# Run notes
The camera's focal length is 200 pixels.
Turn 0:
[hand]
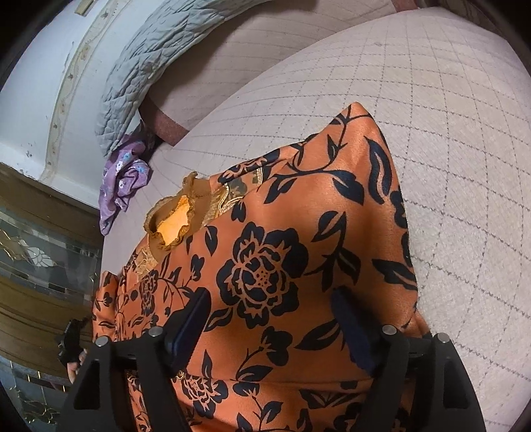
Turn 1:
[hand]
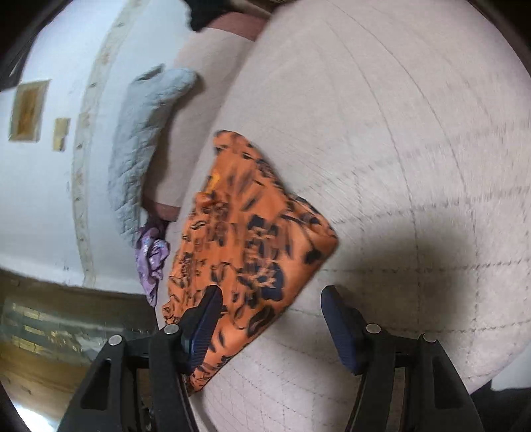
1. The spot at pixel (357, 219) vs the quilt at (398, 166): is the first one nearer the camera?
no
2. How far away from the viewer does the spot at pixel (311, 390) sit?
approx. 119 mm
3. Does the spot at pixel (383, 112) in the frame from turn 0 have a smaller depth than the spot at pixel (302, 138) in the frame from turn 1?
yes
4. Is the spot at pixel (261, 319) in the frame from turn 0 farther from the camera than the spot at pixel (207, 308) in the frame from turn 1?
yes
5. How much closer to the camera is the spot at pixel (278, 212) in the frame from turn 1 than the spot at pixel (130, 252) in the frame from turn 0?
229 mm
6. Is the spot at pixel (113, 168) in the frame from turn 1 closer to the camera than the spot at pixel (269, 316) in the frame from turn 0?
no
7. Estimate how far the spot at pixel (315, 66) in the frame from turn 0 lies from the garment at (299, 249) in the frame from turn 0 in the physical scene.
approx. 283 mm
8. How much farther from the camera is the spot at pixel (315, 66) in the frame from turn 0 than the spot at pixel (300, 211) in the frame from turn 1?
83 mm
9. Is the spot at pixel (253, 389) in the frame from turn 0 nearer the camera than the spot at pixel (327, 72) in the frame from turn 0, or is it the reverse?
the spot at pixel (253, 389) in the frame from turn 0
